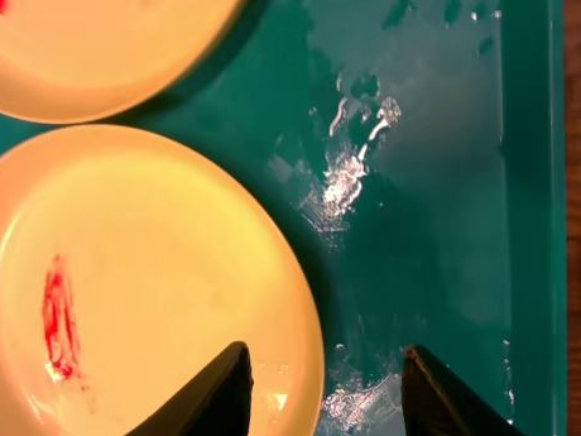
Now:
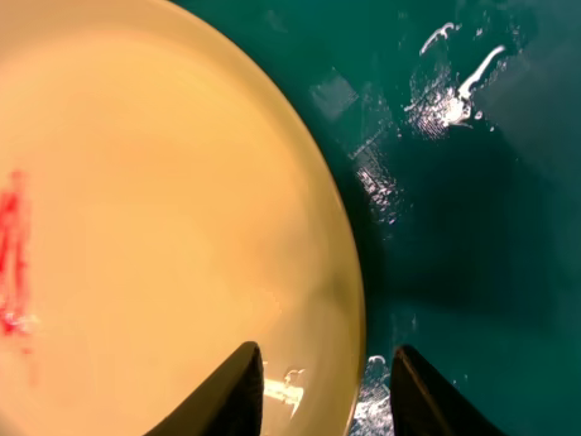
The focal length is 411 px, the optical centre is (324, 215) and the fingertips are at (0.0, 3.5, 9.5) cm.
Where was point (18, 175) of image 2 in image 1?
[58, 258]
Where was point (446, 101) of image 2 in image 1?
[352, 165]
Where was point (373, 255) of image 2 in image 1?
[323, 276]
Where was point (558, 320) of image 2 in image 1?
[451, 299]
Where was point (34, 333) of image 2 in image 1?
[88, 373]
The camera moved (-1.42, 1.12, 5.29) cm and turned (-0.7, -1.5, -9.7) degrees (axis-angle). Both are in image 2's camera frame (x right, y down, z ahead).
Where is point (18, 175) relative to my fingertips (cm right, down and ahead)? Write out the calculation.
Match in image 1: (58, 258)
Lens distortion: small
Corrected for the turn = (58, 258) rotated by (0.7, 1.5, 9.7) degrees = (70, 209)
Shift in x = 70 - 18 = 52 px
Pixels from centre = 70 - 324 = -254 px
Depth = (focal length * move right - pixels from centre * move ahead) / shift = (411 * (-1.42) - (-254) * 5.29) / 52 = (-583.62 - (-1343.66)) / 52 = 760.04 / 52 = 14.6 cm
Right of the camera = (x - centre x) * depth / focal length = (18 - 324) * 14.6 / 411 = -10.9 cm
Down from the camera = (y - centre y) * depth / focal length = (175 - 215) * 14.6 / 411 = -1.4 cm
From the fingertips = (right, down, depth) - fingertips = (-10.9, -1.4, 14.6) - (0.0, 3.5, 9.5) = (-10.9, -4.9, 5.1) cm
Is that point where the fingertips would close? no
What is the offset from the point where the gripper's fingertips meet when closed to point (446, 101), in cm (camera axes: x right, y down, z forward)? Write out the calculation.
Match in image 1: (352, 165)
Lens distortion: small
Corrected for the turn = (352, 165) rotated by (0.7, 1.5, 9.7) degrees = (371, 166)
Shift in x = 371 - 446 = -75 px
Pixels from centre = 371 - 324 = 47 px
Depth = (focal length * move right - pixels from centre * move ahead) / shift = (411 * (-1.42) - 47 * 5.29) / (-75) = (-583.62 - 248.63) / (-75) = -832.25 / (-75) = 11.1 cm
Right of the camera = (x - centre x) * depth / focal length = (446 - 324) * 11.1 / 411 = 3.3 cm
Down from the camera = (y - centre y) * depth / focal length = (101 - 215) * 11.1 / 411 = -3.1 cm
From the fingertips = (right, down, depth) - fingertips = (3.3, -3.1, 11.1) - (0.0, 3.5, 9.5) = (3.3, -6.6, 1.6) cm
Is that point where the fingertips would close? no
